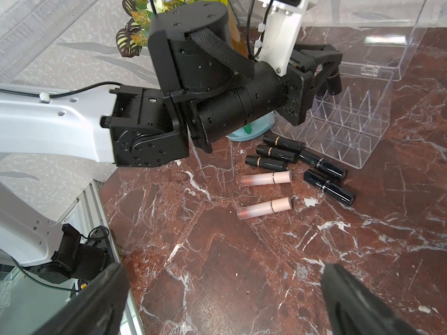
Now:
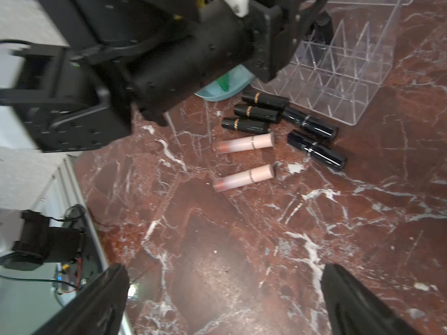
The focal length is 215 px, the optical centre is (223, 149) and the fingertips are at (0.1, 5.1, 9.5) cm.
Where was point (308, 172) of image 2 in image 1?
[322, 206]
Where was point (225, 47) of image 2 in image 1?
[266, 96]
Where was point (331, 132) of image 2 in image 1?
[342, 173]
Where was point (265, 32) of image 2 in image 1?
[300, 89]
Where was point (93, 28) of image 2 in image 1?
[181, 79]
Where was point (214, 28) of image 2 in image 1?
[260, 83]
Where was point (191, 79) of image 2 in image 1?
[239, 118]
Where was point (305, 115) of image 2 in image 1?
[319, 158]
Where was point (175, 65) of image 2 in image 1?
[229, 106]
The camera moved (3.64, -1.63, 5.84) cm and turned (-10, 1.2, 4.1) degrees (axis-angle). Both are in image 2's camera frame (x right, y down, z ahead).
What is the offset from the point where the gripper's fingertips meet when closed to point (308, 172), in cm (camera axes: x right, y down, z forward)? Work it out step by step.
In image 1: (322, 206)
Lens distortion: small, but non-square pixels can throw off triangulation
Depth by eye ≈ 28.1 cm
Right of the camera ≈ 11.0 cm
Down from the camera ≈ 2.8 cm
From the fingertips = (right, down, depth) - fingertips = (11.0, 2.8, 28.1) - (0.1, 5.1, 9.5) = (10.9, -2.3, 18.6) cm
Between the fingers? no
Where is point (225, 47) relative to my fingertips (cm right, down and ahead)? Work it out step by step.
In image 1: (266, 96)
Lens distortion: small
Corrected for the turn = (266, 96) rotated by (10, -1.2, -4.1) degrees = (258, 51)
Disparity in x = 258 - 225 = 33 px
Pixels from centre = 258 - 223 = 35 px
Depth = (focal length × move right - pixels from centre × move ahead) / disparity = (215 × 3.64 - 35 × 5.84) / 33 = (782.6 - 204.4) / 33 = 578.2 / 33 = 17.5 cm
Right of the camera ≈ 0.1 cm
Down from the camera ≈ -7.8 cm
From the fingertips = (right, down, depth) - fingertips = (0.1, -7.8, 17.5) - (0.1, 5.1, 9.5) = (0.0, -12.9, 8.0) cm
Between the fingers? no
